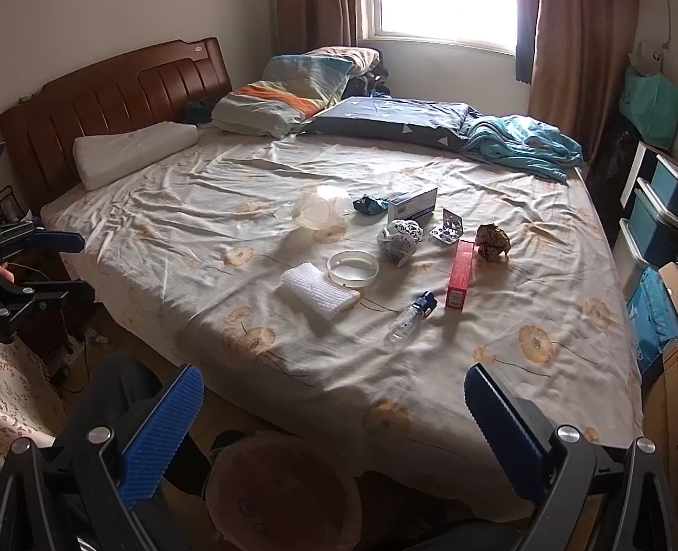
Could you estimate how far the surface at (196, 139) is from the camera, in millimetres? Roughly is fine.

1344mm

Give me the depth of the surface at (472, 353). Give it in millimetres. Roughly is fine.

435mm

Estimate how far the surface at (62, 237) lies from the surface at (586, 136) in the physical scene. Give it in millimetres. Roughly is fine.

2539mm

